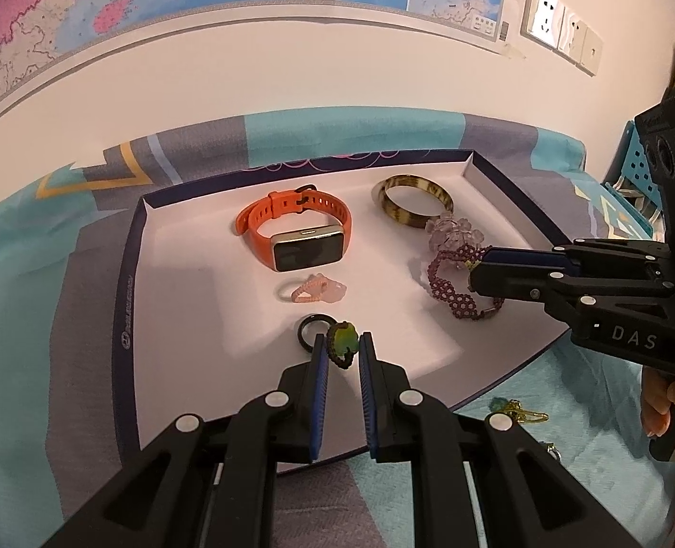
(1) depth from camera for the point at x=506, y=166
Roughly is fine.
Solution: 33 cm
(2) depth from camera for the point at x=464, y=230
Roughly is fine.
Solution: 18 cm
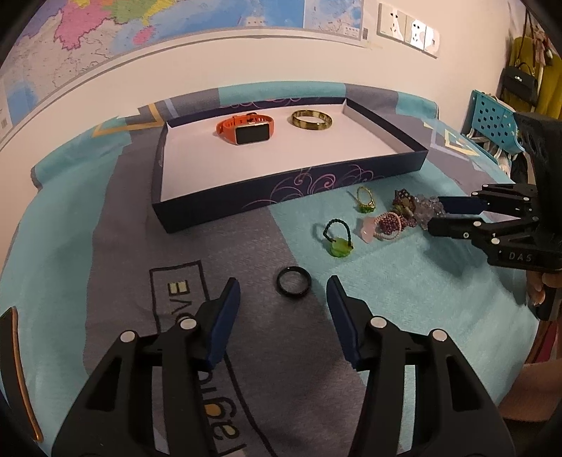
(3) depth from camera for the point at x=456, y=142
Roughly is fine.
Solution: 33 cm
(4) depth from camera for the point at x=255, y=271
Roughly is fine.
Solution: 14 cm
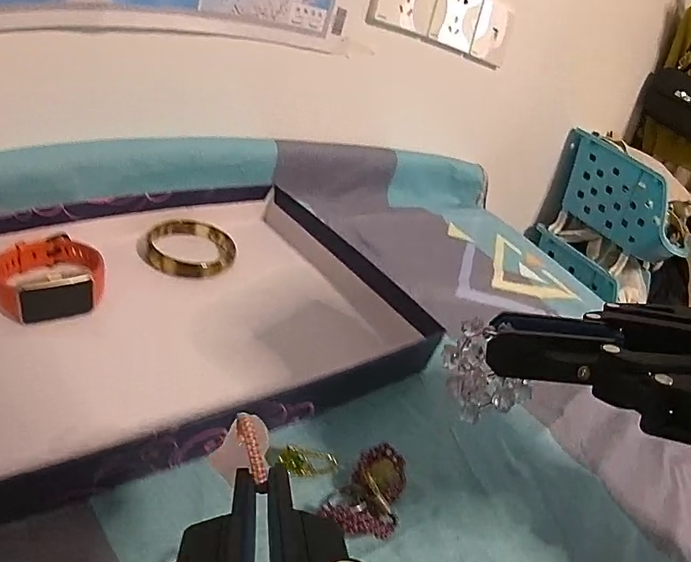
(5) depth from camera for the point at x=246, y=539
Roughly is fine.
Solution: 8 cm
(6) depth from camera for the point at x=201, y=59
Roughly is fine.
Solution: 36 cm
